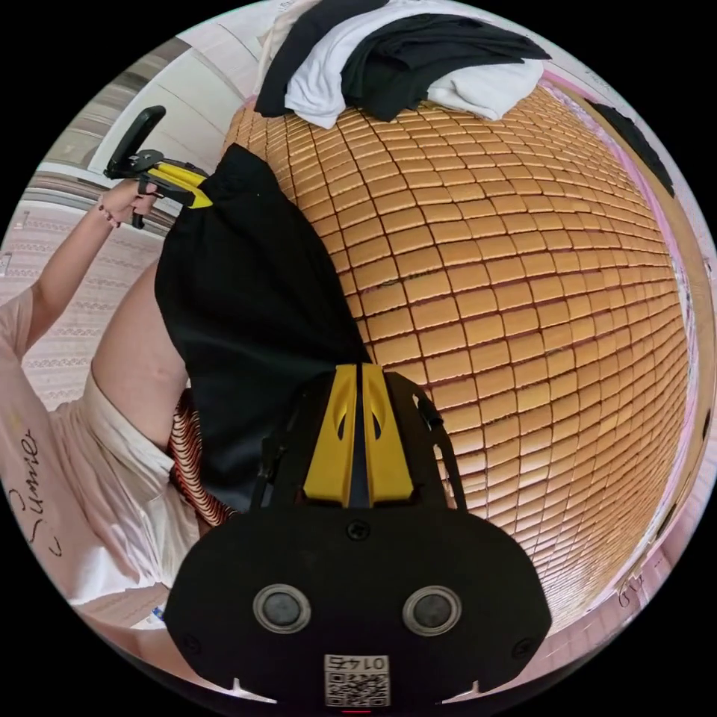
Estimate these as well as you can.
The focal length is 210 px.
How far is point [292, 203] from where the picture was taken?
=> 18.1 centimetres
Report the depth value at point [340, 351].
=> 17.6 centimetres
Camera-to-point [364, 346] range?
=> 17.8 centimetres
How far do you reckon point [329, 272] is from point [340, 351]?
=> 7.3 centimetres
